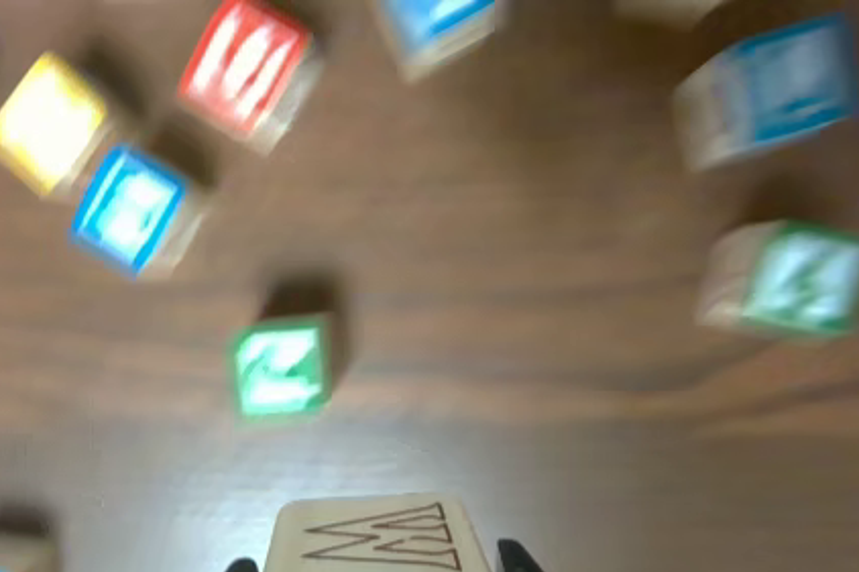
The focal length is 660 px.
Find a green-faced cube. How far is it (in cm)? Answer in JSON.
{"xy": [792, 267], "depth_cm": 20.0}
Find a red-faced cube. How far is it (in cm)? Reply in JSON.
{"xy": [253, 68], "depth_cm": 21.1}
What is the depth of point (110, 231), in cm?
22.3
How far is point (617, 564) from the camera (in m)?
0.25
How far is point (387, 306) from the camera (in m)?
0.25
